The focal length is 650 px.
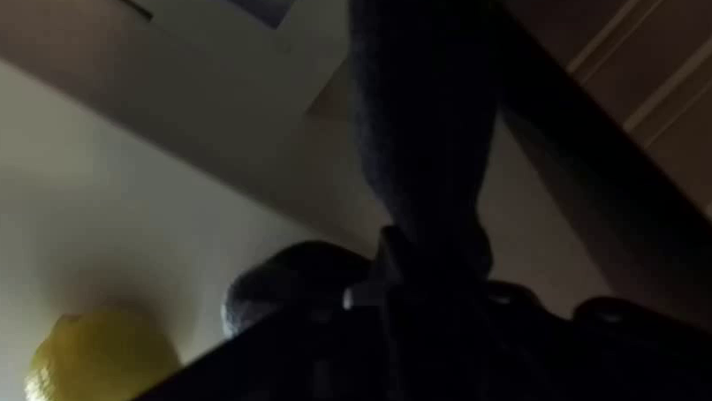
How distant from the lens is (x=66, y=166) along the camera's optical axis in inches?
10.78

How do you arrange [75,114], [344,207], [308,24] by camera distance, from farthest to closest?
[308,24] → [344,207] → [75,114]

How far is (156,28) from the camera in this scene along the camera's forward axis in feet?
1.293

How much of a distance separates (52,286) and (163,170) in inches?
3.60

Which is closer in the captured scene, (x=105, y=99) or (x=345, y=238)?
(x=105, y=99)

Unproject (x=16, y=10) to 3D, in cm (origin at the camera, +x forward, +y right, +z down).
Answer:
(28.5, -15.5, -8.7)

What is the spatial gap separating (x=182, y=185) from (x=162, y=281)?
58 mm

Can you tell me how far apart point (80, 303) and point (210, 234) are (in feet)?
0.266

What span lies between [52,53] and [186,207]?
0.290 ft

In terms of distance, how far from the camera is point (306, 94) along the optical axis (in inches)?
17.10

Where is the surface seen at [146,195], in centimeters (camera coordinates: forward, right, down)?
(28.5, -9.4, -0.2)

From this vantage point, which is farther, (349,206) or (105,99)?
(349,206)

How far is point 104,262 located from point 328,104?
0.240m

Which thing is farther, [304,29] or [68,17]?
[304,29]

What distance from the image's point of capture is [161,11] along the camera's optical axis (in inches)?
15.70

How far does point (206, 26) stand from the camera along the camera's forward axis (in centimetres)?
40.7

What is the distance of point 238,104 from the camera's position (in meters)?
0.364

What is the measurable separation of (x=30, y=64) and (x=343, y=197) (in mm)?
167

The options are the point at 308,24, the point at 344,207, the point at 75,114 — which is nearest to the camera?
the point at 75,114

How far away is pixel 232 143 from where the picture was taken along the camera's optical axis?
314mm

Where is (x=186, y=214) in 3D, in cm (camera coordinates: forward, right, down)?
(29.2, -7.8, 0.6)

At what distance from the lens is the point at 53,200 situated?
0.283m

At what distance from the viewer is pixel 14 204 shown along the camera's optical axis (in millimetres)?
283
